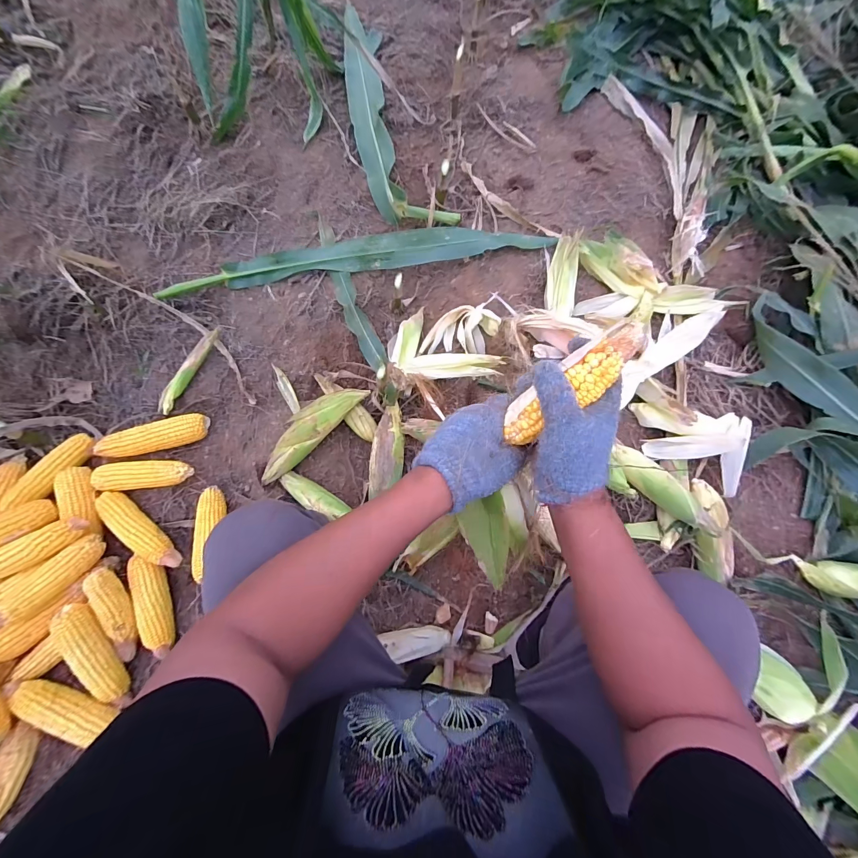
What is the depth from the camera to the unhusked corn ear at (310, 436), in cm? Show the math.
Edge pixels: (263, 484), (360, 389)
Physical span parallel to the image plane: about 29.6 cm
Span in pixels = sqrt((360 - 263)^2 + (484 - 389)^2) = 136 px
Focal length: about 370 px
Distance from the camera = focal length * physical span / span in pixels = 370 * 29.6 / 136 = 80.5 cm
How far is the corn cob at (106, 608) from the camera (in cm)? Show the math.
Edge pixels: (91, 571), (136, 653)
Physical span parallel to the image plane: about 17.5 cm
Span in pixels = sqrt((136 - 91)^2 + (653 - 571)^2) = 94 px
Distance from the camera = focal length * physical span / span in pixels = 370 * 17.5 / 94 = 68.9 cm
